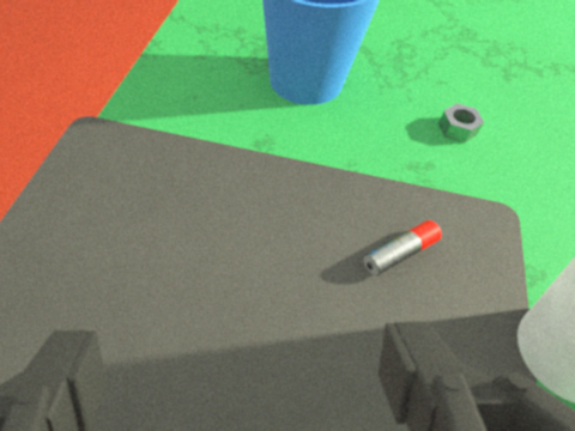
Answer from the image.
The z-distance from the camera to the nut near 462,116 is 14.3 in.
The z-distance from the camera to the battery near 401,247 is 10.9 in.
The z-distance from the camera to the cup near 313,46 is 12.4 in.
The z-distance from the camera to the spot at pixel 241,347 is 9.7 in.
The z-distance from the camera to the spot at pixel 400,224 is 12.0 in.
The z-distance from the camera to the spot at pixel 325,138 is 13.6 in.
